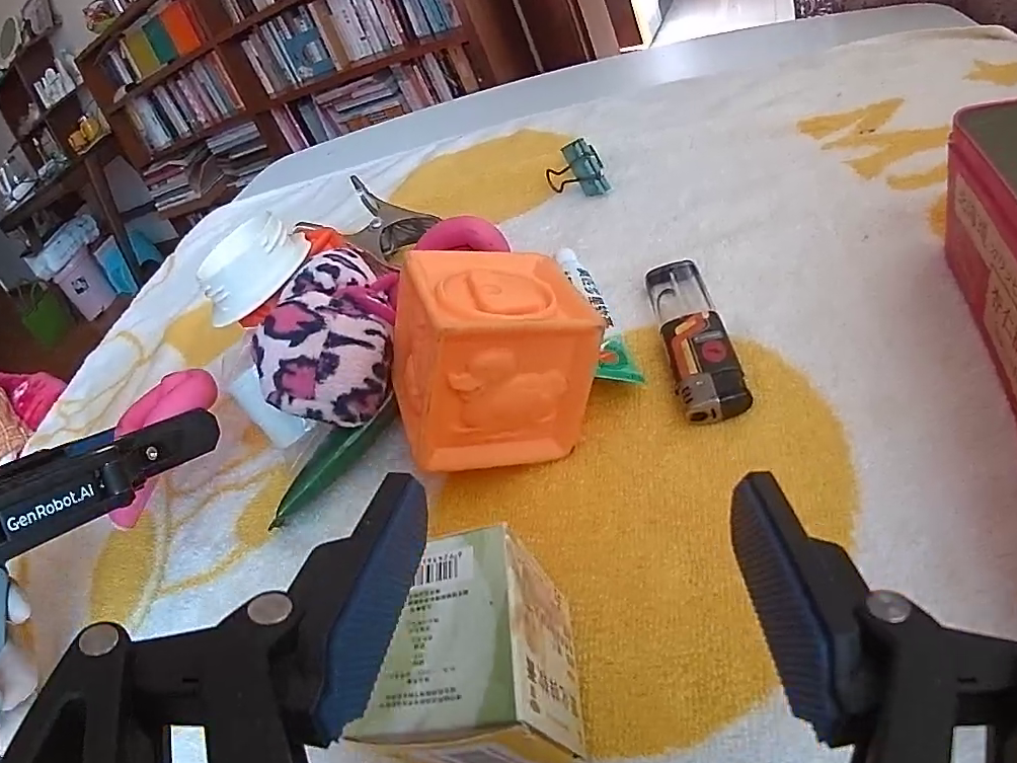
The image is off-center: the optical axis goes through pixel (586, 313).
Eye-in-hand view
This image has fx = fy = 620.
(1) Roughly where is the lighter relative to the camera, in centimeters? Use x forward, y right, z up for the axes and give x, y, z.
Solution: (21.0, 4.1, -1.2)
(2) how far is the green binder clip from the camera along each axis (x forward, y right, z up)? give three numbers in centimeters.
Solution: (33.7, 0.5, 8.4)
(3) Taking the camera as the origin, where is the leopard-print plush? Express it as x, y, z in centimeters along x forward, y right, z up.
Solution: (19.7, -8.6, -1.2)
(4) With axes x forward, y right, z up, give the vector in centimeters that goes from the camera to the pink roller.
Solution: (22.3, -17.4, -3.2)
